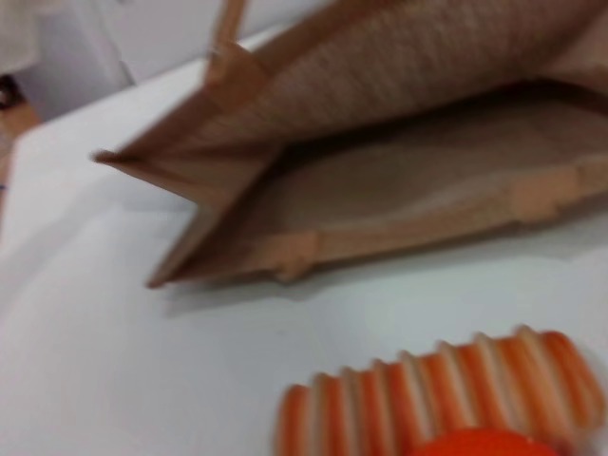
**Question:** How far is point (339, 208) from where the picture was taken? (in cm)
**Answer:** About 42.7 centimetres.

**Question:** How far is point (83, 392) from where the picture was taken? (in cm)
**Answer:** About 36.5 centimetres.

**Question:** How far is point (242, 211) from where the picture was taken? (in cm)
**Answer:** About 46.7 centimetres.

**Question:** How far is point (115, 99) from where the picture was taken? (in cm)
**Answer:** About 84.7 centimetres.

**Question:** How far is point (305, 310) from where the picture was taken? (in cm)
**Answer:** About 36.6 centimetres.

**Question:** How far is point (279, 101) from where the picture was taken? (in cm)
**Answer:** About 43.3 centimetres.

